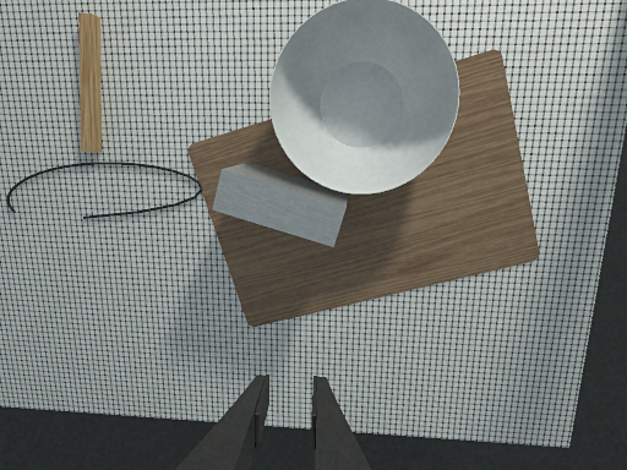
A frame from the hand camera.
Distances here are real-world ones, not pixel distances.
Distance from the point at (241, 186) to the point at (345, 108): 7.6 inches
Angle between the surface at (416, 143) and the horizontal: 56°
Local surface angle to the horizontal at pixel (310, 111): 45°
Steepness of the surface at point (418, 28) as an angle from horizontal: 73°
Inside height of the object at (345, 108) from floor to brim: 3.6 inches
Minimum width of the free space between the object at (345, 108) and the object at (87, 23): 10.6 inches
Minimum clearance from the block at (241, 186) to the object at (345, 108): 0.4 inches
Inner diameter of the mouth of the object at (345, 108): 8.4 inches
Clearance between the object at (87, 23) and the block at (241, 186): 8.5 inches
